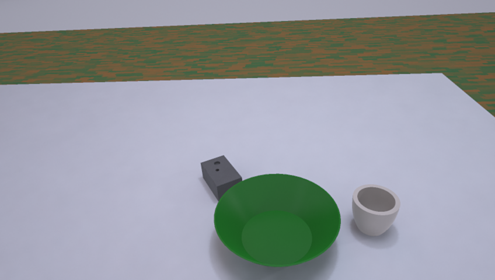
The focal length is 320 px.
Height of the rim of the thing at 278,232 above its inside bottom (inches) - 1.4 in
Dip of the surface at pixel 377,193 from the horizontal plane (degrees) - 87°
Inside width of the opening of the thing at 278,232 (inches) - 5.2 in
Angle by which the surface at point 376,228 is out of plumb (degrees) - 13°
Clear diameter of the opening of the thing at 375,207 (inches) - 1.6 in
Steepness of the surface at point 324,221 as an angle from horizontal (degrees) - 54°
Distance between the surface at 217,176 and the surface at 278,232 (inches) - 4.4 in
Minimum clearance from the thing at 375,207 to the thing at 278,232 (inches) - 0.8 in
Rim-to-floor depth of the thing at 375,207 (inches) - 1.6 in
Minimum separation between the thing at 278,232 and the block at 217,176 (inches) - 0.9 in
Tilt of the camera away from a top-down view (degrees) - 58°
